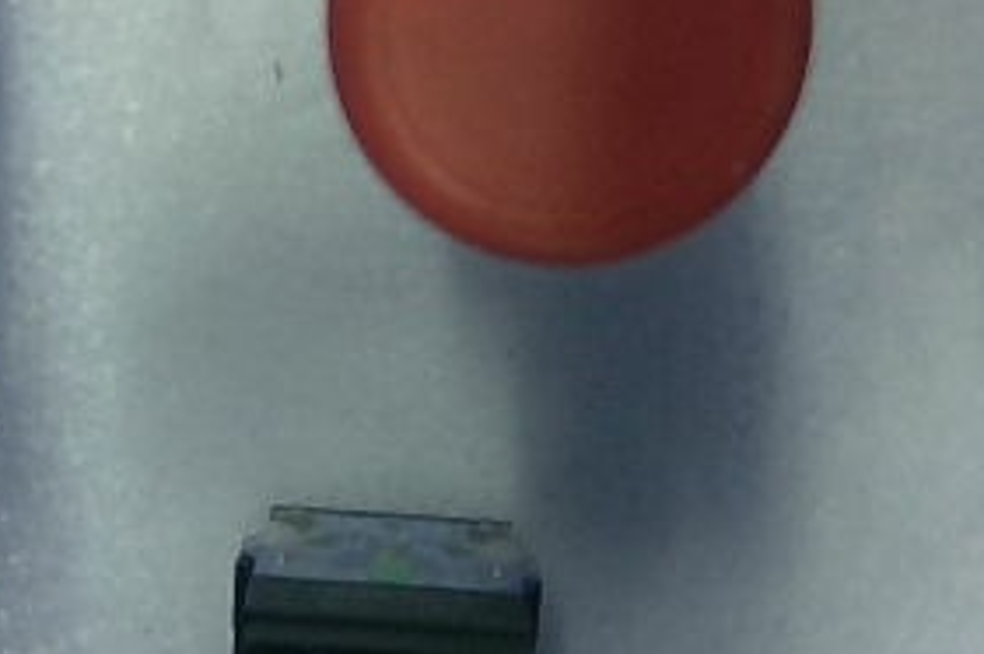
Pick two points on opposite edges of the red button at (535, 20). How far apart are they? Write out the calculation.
Physical size ≈ 3.7 cm
Edges: (330, 20), (810, 20)
Size in pixels = 810 - 330 = 480 px
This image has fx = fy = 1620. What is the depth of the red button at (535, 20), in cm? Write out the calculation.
Depth = focal length * physical size / size in pixels = 1620 * 3.7 / 480 = 12.5 cm
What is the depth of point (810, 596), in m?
0.20
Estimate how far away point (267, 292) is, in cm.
19.5
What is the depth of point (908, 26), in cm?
19.2
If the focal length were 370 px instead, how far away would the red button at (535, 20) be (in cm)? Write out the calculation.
Depth = focal length * physical size / size in pixels = 370 * 3.7 / 480 = 2.9 cm
